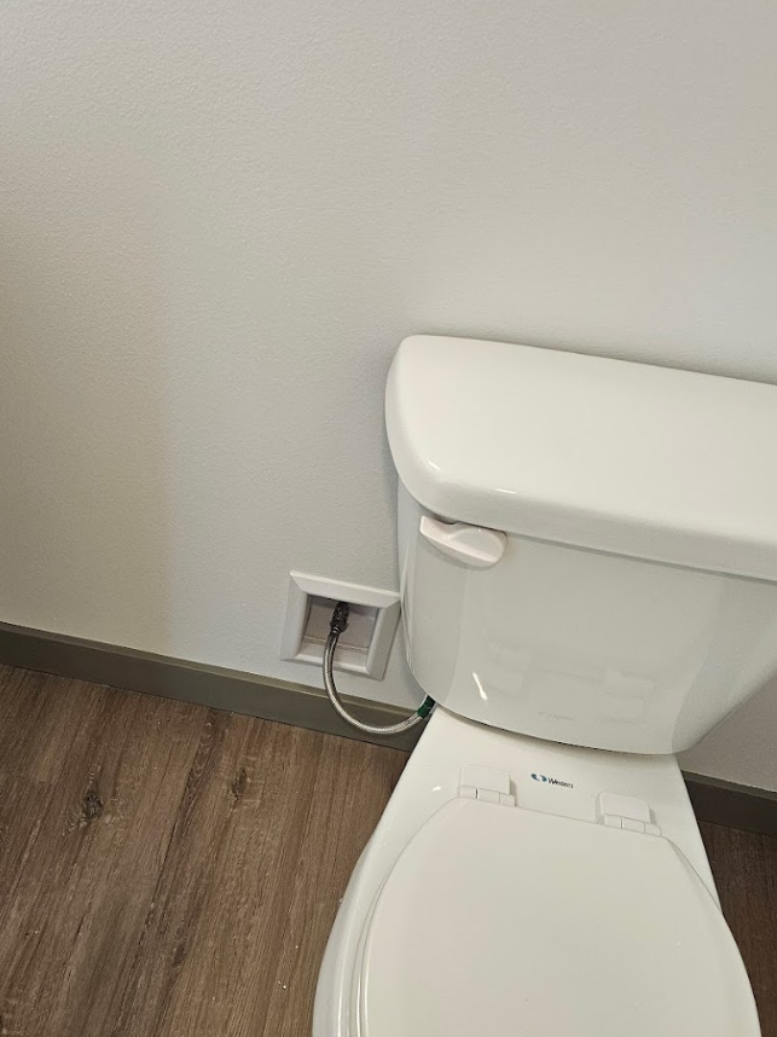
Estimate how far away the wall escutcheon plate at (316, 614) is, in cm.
130.8
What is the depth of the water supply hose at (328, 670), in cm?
128.7
